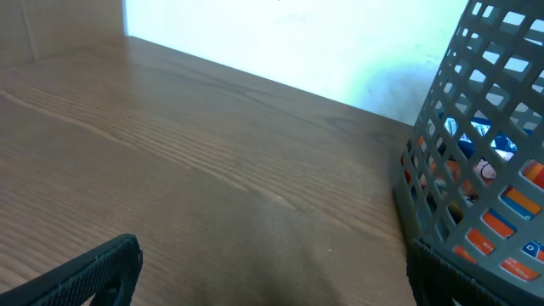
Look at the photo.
Question: side-to-side offset of the orange box at <480, 241> from fingertips
Answer: Around 16.2 cm right.

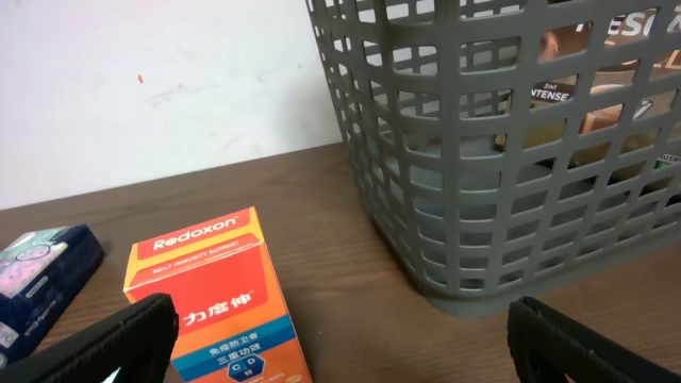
Question: side-to-side offset of the orange box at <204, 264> from fingertips
Answer: Around 6.7 cm left.

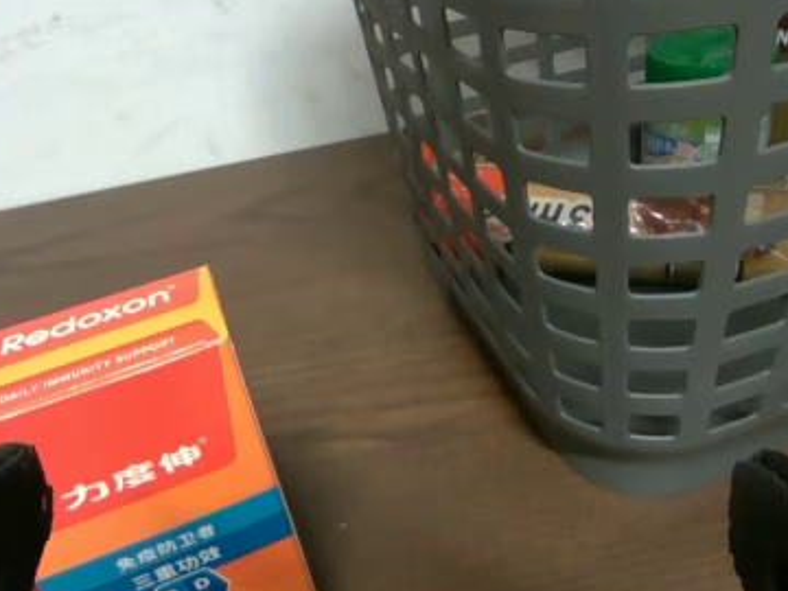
Question: side-to-side offset of the basket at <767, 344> from fingertips
Answer: Around 12.4 cm right.

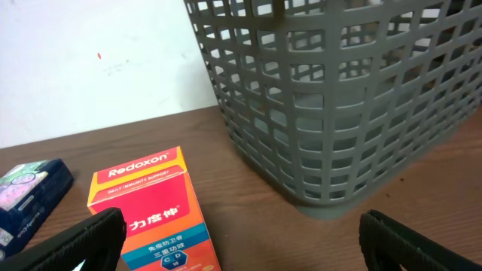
Question: side-to-side offset of the basket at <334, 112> from fingertips
Answer: Around 6.8 cm right.

